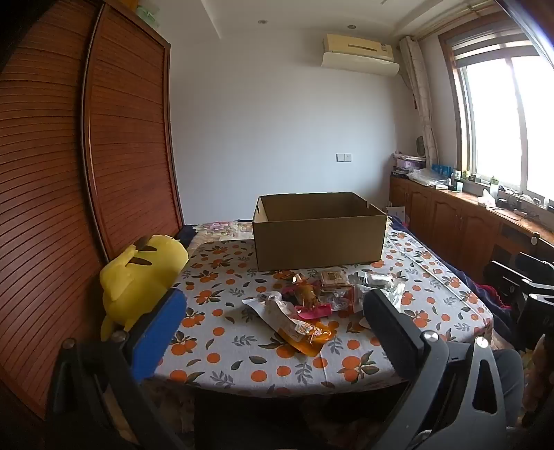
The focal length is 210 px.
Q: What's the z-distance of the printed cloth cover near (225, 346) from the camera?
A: 0.29 metres
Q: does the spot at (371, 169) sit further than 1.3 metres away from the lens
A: Yes
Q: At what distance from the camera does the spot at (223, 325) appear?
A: 0.33 metres
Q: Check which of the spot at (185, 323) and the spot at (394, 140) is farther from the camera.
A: The spot at (394, 140)
